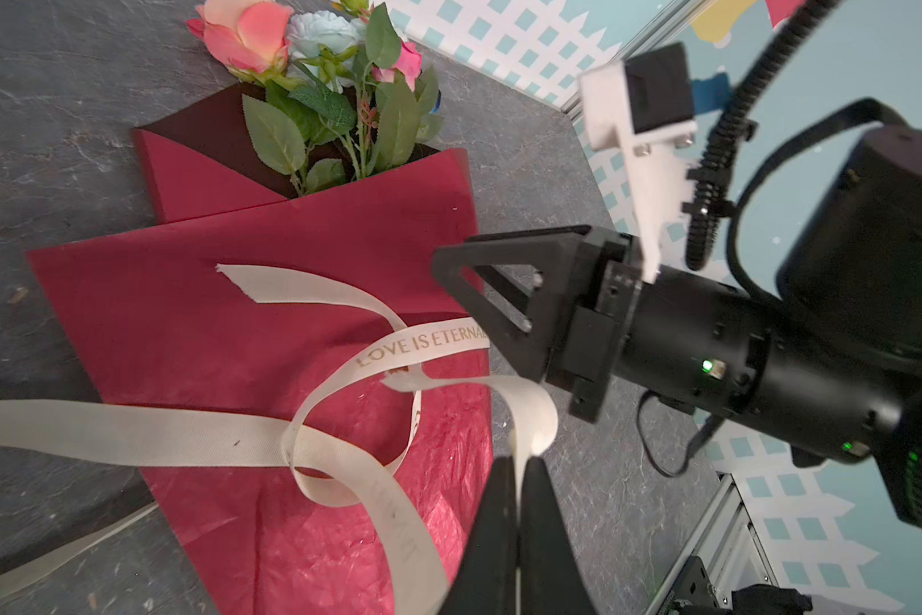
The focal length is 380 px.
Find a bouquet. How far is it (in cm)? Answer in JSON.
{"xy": [341, 118], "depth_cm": 33.8}
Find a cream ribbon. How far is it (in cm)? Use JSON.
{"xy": [106, 433], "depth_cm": 18.4}
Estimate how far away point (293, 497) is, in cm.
21.7
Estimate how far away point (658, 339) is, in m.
0.165
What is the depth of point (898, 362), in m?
0.124
